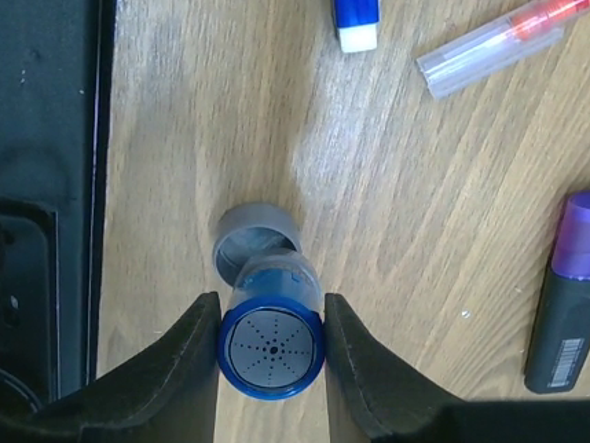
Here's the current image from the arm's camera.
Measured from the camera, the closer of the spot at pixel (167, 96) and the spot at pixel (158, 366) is the spot at pixel (158, 366).
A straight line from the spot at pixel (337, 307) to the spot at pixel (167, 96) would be 0.095 m long.
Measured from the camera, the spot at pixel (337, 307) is 0.132 m away.
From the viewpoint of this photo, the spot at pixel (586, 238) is 0.202 m away.
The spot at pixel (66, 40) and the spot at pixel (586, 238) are 0.195 m apart.
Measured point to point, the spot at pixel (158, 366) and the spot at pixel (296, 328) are 0.036 m apart.
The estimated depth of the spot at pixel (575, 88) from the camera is 0.186 m.
